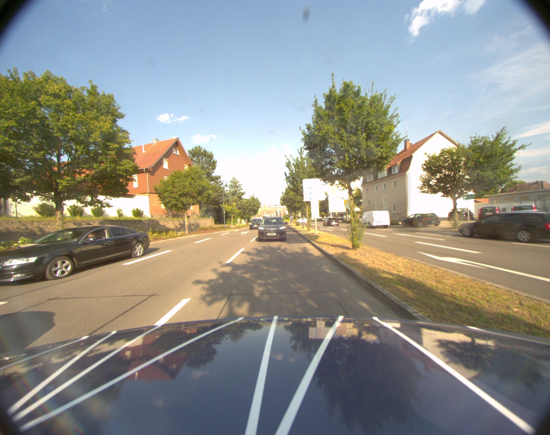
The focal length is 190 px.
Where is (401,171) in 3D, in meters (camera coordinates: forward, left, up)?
(28.05, -18.18, 7.02)

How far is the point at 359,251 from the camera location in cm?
772

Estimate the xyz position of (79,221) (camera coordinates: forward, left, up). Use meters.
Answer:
(16.60, 16.87, -0.17)

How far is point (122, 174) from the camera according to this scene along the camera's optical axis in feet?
33.4

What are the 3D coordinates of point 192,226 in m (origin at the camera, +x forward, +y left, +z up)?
(29.32, 12.73, -1.01)

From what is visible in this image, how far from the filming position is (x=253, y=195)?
45731mm

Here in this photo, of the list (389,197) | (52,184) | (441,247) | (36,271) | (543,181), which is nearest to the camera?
(36,271)

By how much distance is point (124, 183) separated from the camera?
12.4 meters

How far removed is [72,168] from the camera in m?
9.63

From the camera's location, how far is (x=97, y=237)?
7126 mm

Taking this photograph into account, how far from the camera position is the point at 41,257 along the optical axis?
17.0 ft

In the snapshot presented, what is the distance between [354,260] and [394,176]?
28759mm

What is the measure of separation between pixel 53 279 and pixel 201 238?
11.7m

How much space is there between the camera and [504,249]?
809 cm

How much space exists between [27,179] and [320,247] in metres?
12.9

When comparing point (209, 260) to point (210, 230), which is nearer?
point (209, 260)

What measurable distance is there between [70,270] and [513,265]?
13.2 metres

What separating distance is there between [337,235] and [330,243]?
5500 mm

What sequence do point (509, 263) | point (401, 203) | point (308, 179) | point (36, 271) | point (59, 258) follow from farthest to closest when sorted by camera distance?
point (401, 203), point (308, 179), point (509, 263), point (59, 258), point (36, 271)

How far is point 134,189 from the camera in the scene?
26.5 meters

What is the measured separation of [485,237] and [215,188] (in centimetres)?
3469

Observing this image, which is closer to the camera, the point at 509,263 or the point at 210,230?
the point at 509,263

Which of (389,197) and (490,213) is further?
(389,197)
